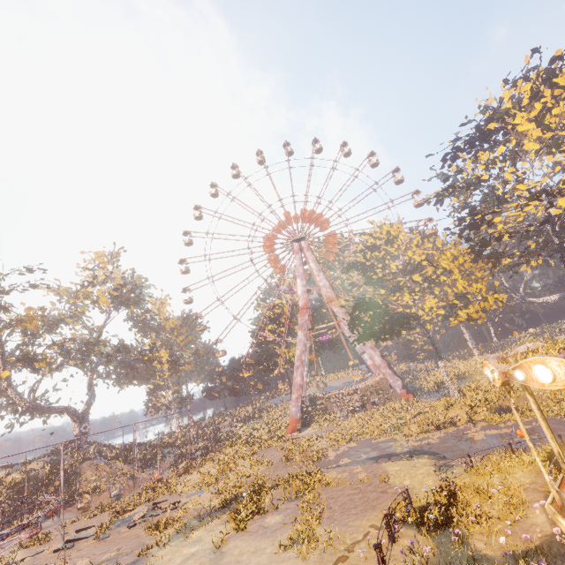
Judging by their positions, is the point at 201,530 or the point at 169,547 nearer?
the point at 169,547

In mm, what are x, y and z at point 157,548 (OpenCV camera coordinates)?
(-5983, 12749, 13531)

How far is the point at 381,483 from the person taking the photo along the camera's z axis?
14.6 meters

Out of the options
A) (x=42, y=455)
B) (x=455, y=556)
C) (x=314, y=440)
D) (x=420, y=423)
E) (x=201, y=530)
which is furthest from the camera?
(x=42, y=455)

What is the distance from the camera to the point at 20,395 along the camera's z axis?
33062 mm

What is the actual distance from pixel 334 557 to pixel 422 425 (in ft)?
58.2

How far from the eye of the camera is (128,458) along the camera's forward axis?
3494 centimetres

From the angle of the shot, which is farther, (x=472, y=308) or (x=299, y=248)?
(x=299, y=248)

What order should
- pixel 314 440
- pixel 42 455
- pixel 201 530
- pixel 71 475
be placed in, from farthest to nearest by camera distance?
pixel 42 455, pixel 71 475, pixel 314 440, pixel 201 530

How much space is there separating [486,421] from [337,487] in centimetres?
1457

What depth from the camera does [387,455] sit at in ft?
66.5

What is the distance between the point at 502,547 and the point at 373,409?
2820 centimetres

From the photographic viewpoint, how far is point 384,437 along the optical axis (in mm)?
25109

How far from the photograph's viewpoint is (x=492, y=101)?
31.9m

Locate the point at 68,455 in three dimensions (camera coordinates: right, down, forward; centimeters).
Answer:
(-2562, 2076, 3381)

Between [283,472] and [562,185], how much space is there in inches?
1365

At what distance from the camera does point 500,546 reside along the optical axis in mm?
8711

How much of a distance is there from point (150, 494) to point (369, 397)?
2647 cm

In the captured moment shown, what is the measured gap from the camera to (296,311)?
188ft

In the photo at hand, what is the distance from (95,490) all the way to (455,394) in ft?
123

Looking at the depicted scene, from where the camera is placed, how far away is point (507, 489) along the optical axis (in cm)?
1048

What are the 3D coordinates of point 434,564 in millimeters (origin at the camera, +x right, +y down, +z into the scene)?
(4553, 8432, 8445)

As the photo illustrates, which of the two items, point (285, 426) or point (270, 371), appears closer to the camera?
point (285, 426)
